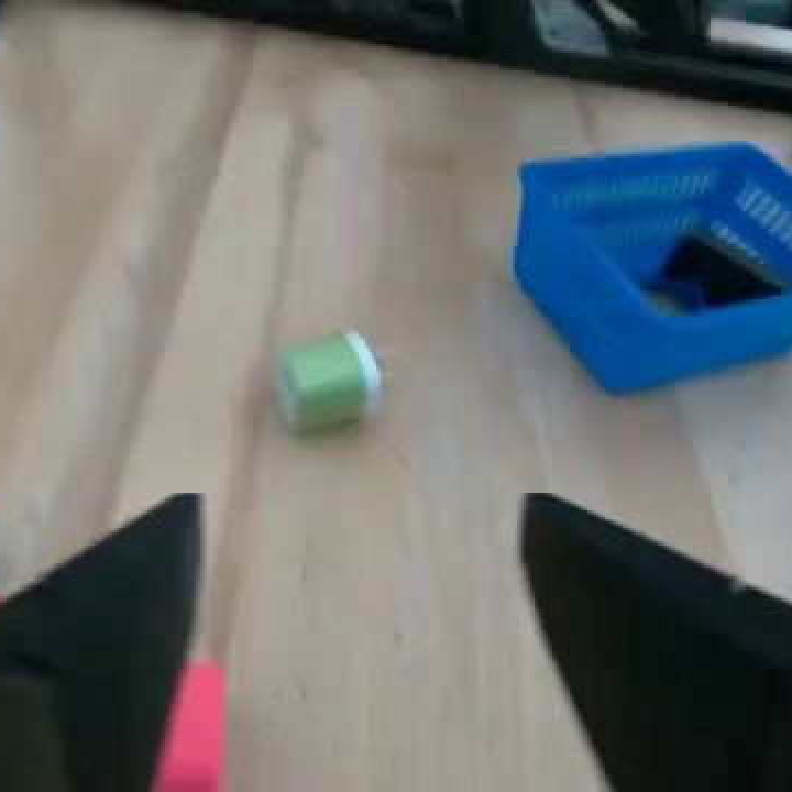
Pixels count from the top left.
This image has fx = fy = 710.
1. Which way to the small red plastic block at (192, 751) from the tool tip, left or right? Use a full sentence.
With respect to the fingers, the small red plastic block at (192, 751) is located on the left.
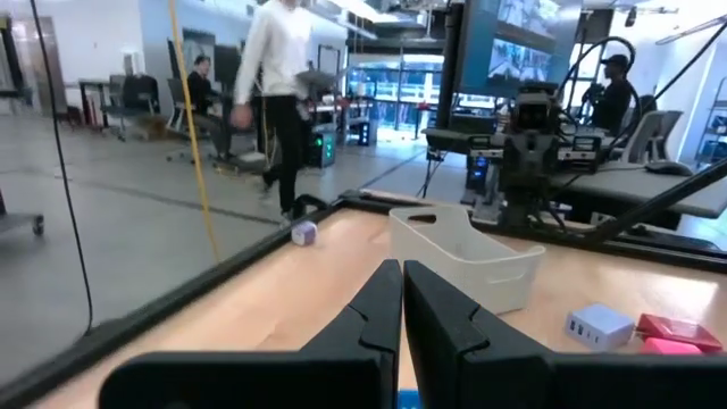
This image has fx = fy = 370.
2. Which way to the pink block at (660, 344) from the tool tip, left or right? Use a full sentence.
With respect to the fingers, the pink block at (660, 344) is located on the right.
